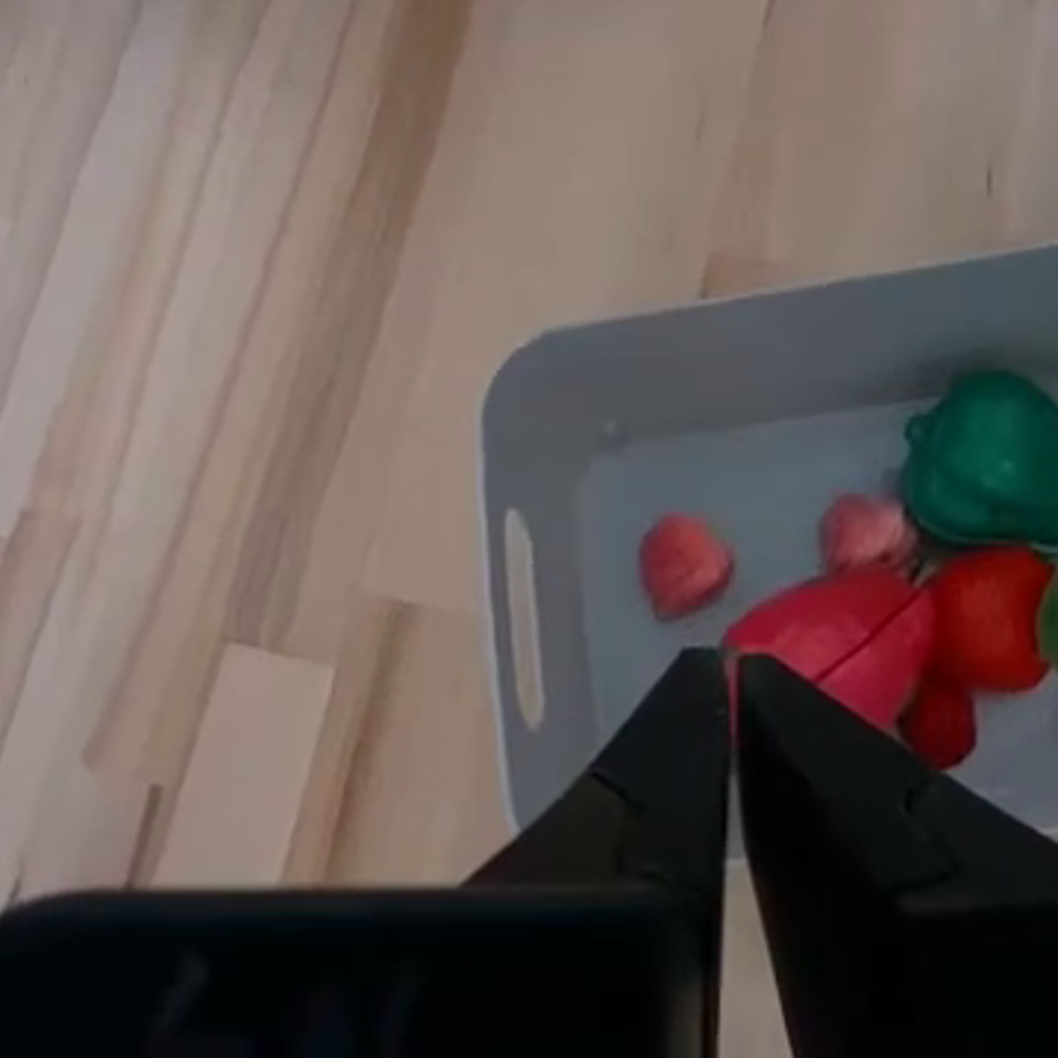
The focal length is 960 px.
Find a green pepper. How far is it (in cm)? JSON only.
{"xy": [1003, 468], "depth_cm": 25.5}
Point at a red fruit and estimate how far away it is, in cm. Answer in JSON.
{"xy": [683, 553], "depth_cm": 29.0}
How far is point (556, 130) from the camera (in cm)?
34.9
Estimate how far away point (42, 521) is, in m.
0.343
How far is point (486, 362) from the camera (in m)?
0.332
